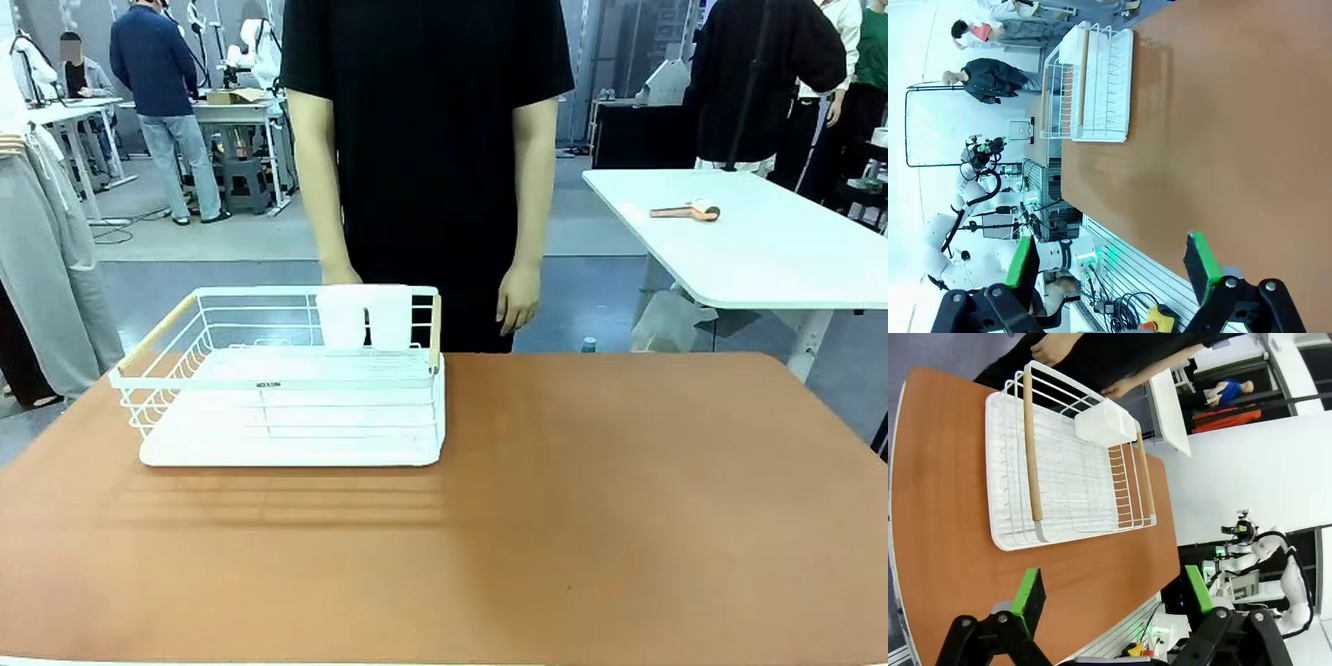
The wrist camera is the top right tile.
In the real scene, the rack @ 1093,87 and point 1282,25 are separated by 67.0 centimetres, point to point.
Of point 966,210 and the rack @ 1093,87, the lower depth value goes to the rack @ 1093,87.
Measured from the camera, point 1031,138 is 254.0 centimetres away.
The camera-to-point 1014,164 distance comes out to 344.8 centimetres.
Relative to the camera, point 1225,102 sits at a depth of 42.4 centimetres.
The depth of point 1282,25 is 30.9 centimetres.
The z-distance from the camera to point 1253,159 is 37.6 centimetres.
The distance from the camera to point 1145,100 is 63.6 centimetres.
